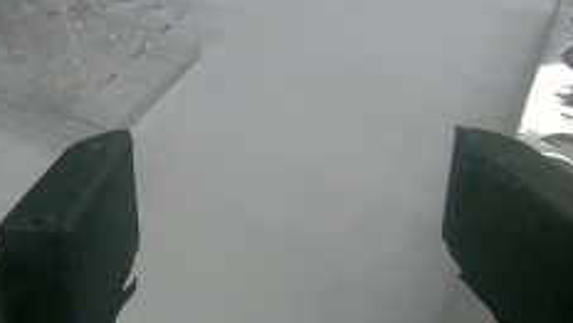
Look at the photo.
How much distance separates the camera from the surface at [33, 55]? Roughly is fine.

About 10 inches.

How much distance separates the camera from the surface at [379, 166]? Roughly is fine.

About 10 inches.

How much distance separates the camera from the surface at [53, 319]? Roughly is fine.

About 3 inches.

